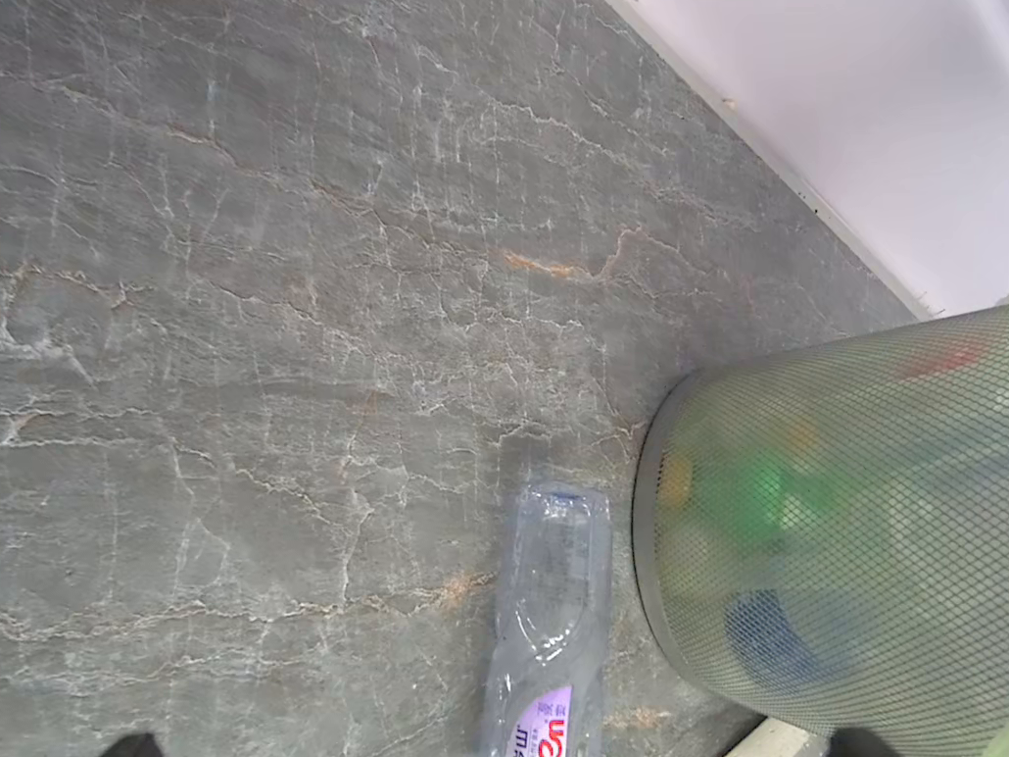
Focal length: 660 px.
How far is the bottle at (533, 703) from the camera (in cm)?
31.0
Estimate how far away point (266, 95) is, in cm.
29.0
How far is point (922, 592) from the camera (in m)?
0.284
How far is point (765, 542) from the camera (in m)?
0.346
